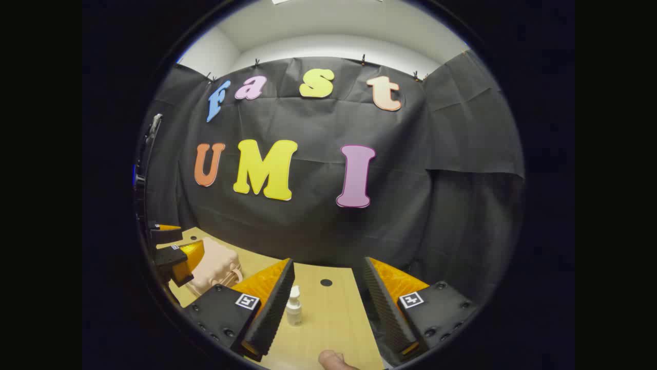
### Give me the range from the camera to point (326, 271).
roughly 76.9 cm

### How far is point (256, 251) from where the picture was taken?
roughly 83.2 cm

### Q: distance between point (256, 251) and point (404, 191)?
roughly 85.9 cm

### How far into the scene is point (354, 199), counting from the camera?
roughly 75.9 cm

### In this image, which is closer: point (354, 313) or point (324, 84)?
point (354, 313)

